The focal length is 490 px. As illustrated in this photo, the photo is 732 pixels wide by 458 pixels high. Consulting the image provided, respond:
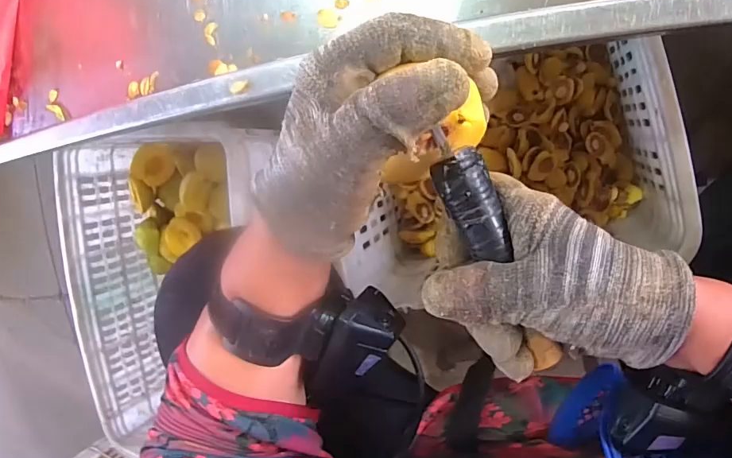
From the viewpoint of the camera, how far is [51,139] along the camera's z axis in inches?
14.23

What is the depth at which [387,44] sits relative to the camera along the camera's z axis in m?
0.191

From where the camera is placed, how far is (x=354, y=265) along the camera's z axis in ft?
1.674

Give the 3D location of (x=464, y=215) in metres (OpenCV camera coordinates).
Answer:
(0.043, -0.006, 0.211)

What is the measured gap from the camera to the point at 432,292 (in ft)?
0.688

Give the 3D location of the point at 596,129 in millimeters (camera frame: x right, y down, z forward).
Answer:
(275, -113, 529)

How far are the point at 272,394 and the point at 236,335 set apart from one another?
49mm

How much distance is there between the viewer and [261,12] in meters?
0.325

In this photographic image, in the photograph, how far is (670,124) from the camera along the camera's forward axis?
363 millimetres

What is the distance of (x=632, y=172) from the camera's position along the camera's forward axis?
549 mm

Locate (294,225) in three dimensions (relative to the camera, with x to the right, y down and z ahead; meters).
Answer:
(-0.030, -0.001, 0.208)

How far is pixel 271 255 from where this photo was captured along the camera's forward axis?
0.223 meters

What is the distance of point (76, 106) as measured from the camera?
0.410 metres
